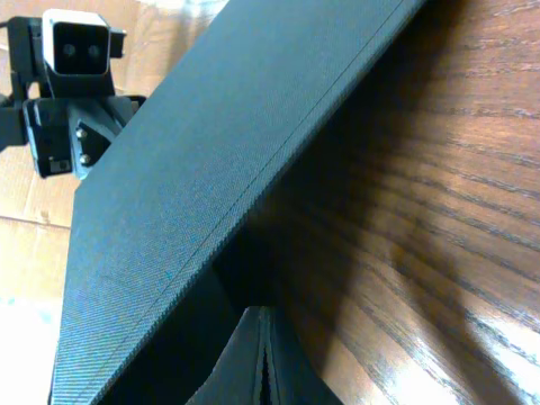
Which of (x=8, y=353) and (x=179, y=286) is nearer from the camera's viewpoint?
(x=179, y=286)

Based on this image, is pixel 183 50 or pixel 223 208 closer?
pixel 223 208

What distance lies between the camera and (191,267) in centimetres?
8.6

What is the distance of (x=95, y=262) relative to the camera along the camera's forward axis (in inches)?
5.22

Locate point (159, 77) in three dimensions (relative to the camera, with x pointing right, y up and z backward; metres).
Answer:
(-0.151, 0.171, -0.493)

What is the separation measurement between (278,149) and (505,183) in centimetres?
5.2

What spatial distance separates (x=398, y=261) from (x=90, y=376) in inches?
3.46

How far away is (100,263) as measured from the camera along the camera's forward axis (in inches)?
5.05

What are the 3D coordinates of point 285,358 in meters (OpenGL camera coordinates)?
(0.003, -0.029, -0.068)

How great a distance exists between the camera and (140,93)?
0.64m

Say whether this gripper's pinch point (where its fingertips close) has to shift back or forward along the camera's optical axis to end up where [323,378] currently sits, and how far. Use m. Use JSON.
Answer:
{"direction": "forward", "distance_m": 0.033}

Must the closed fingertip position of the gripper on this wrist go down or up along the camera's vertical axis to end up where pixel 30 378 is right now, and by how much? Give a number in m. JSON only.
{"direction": "down", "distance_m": 0.496}

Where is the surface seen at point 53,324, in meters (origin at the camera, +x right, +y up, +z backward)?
(-0.638, -0.360, -1.057)

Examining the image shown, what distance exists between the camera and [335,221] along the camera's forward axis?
13.3 cm

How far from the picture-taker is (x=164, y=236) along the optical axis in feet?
0.34

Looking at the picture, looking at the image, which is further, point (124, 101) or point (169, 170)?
point (124, 101)

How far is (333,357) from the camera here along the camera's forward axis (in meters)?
0.12

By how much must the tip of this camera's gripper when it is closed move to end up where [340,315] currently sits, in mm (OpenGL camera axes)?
(26, -4, -30)

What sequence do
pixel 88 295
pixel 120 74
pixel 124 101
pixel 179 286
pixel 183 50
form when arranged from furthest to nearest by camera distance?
pixel 120 74
pixel 183 50
pixel 124 101
pixel 88 295
pixel 179 286

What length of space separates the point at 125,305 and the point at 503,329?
0.301 feet

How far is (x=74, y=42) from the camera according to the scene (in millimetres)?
269

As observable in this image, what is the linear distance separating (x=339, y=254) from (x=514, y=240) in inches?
2.30

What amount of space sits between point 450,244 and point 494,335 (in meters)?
0.02

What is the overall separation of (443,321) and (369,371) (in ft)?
0.10

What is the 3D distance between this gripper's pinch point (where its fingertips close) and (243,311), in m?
0.09

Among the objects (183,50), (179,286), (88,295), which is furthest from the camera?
(183,50)

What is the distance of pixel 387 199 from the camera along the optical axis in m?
0.11
